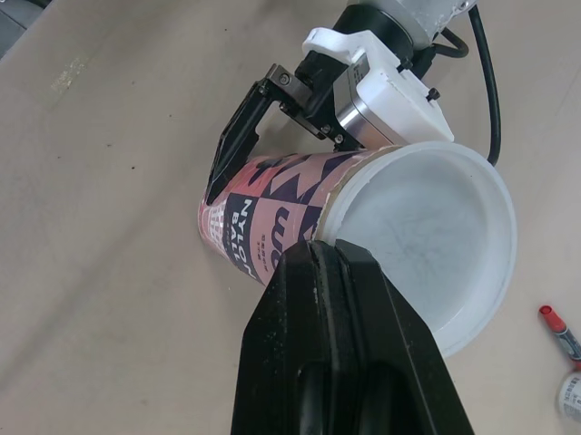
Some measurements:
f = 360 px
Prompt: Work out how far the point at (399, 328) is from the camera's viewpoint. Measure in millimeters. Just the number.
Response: 63

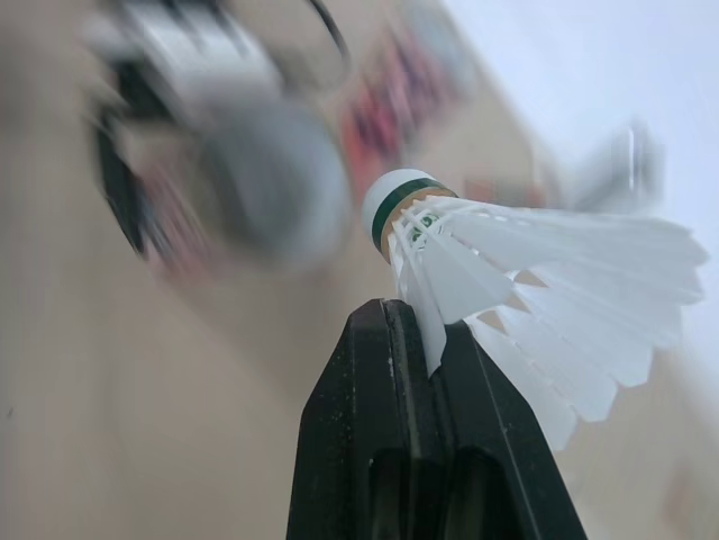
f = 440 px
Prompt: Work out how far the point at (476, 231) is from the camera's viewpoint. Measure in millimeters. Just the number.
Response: 98

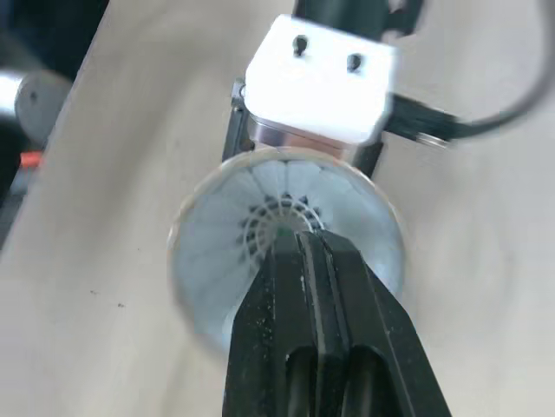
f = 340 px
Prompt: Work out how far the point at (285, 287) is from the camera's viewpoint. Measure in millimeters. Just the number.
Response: 65

